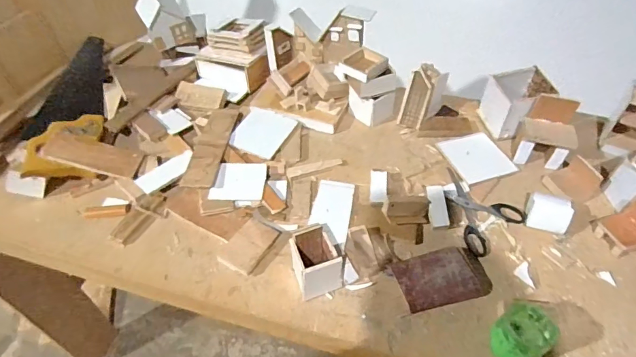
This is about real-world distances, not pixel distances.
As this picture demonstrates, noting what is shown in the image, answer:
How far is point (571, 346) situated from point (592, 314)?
59mm

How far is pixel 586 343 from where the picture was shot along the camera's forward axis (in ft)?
1.606

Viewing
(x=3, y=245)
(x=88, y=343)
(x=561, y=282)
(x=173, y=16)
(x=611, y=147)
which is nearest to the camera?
(x=561, y=282)

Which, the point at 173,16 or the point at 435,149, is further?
the point at 173,16

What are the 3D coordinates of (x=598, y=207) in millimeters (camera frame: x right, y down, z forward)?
(429, 45, 622)

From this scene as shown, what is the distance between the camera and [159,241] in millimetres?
604

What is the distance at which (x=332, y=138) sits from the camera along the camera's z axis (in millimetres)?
740

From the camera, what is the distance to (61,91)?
772 millimetres

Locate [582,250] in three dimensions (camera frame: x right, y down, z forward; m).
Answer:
(0.373, 0.102, 0.574)

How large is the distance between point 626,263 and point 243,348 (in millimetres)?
1048

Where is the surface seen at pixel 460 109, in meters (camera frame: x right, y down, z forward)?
(0.276, -0.134, 0.791)

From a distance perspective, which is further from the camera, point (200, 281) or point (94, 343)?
point (94, 343)

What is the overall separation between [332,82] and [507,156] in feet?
1.091

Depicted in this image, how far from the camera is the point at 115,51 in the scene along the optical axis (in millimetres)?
853

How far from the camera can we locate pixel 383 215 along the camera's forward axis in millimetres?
615

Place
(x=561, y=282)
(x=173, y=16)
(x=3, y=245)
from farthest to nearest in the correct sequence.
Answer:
(x=173, y=16) > (x=3, y=245) > (x=561, y=282)

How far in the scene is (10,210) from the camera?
0.637 meters

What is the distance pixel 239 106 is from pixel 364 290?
441 mm

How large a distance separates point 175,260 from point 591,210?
623 millimetres

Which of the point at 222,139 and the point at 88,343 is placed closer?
the point at 222,139

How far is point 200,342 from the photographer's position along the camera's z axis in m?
1.293

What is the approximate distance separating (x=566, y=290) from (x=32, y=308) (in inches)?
44.13

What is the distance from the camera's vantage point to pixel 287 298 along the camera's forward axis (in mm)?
543
